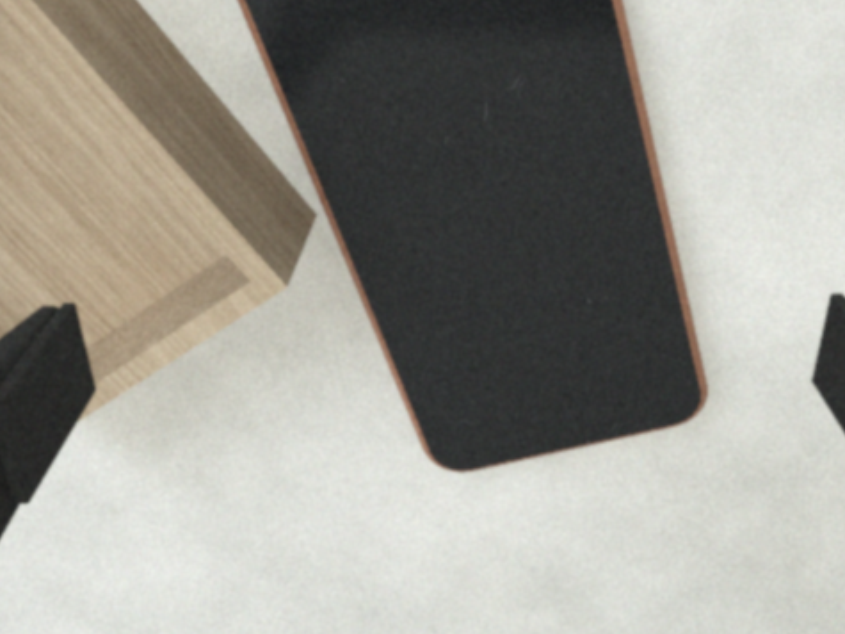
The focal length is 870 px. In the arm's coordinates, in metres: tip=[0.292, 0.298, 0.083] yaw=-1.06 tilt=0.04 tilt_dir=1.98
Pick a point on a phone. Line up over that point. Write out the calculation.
Phone: at (472, 127)
Going straight down, the gripper lands at: (462, 174)
Offset right in the image ≈ 0.002 m
Offset up in the image ≈ 0.012 m
Image right, in the arm's axes = (cos(yaw), sin(yaw)) = (cos(-1.06), sin(-1.06)) = (0.489, -0.872)
Image up, in the arm's axes = (-sin(yaw), cos(yaw)) = (0.872, 0.489)
Move = offset right × image right + offset up × image up = 0.002 × (0.489, -0.872) + 0.012 × (0.872, 0.489) = (0.011, 0.004) m
Target = tip + move = (0.292, 0.298) + (0.011, 0.004) = (0.303, 0.302) m
Distance to move = √(0.011² + 0.004²) = 0.012 m
Lined up already (within 0.02 m)? 0.012 < 0.02, so yes
